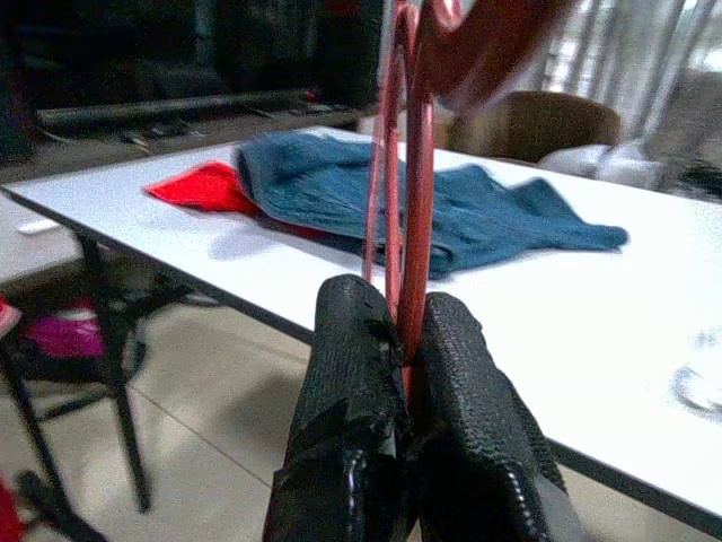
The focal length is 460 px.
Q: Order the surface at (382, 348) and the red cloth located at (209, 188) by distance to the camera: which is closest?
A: the surface at (382, 348)
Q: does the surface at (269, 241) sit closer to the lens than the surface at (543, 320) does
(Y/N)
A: N
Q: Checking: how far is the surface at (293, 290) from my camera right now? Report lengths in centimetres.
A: 41.4 cm
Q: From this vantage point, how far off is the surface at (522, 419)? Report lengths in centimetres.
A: 6.4 cm
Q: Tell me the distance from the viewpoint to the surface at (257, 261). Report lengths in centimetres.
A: 46.3 cm
